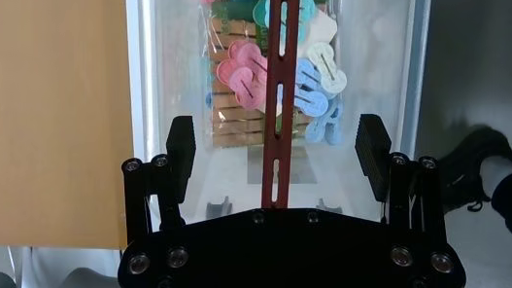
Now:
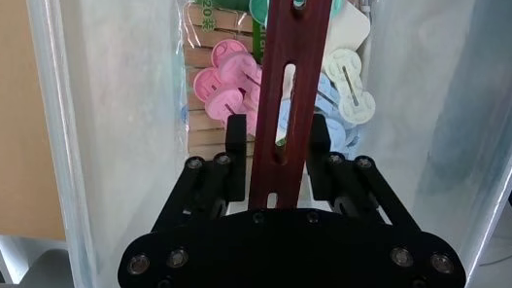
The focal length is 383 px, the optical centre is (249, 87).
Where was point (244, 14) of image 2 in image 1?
[249, 22]
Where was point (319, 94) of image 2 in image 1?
[306, 75]
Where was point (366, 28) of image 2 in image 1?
[335, 28]
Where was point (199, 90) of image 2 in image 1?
[221, 76]
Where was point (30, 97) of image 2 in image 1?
[79, 112]
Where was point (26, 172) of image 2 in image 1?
[69, 181]
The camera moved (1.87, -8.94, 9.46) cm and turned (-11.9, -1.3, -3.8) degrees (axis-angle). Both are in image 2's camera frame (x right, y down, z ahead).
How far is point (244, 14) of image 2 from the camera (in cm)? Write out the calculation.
In image 1: (249, 22)
Lens distortion: small
With the camera's turn undone = (249, 22) rotated by (11.9, 1.3, 3.8) degrees = (265, -64)
Parallax in y = -64 - 14 = -78 px
Pixels from centre = -64 - 87 = -151 px
Depth = (focal length · move down - pixels from centre · move ahead) / parallax = (383 · (-8.94) - (-151) · 9.46) / (-78) = (-3424.02 - (-1428.46)) / (-78) = -1995.56 / (-78) = 25.6 cm
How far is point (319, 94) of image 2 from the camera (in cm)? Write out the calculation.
In image 1: (306, 75)
Lens distortion: small
With the camera's turn undone = (306, 75) rotated by (11.9, 1.3, 3.8) degrees = (320, -2)
Parallax in y = -2 - 94 = -96 px
Pixels from centre = -2 - 87 = -89 px
Depth = (focal length · move down - pixels from centre · move ahead) / parallax = (383 · (-8.94) - (-89) · 9.46) / (-96) = (-3424.02 - (-841.94)) / (-96) = -2582.08 / (-96) = 26.9 cm
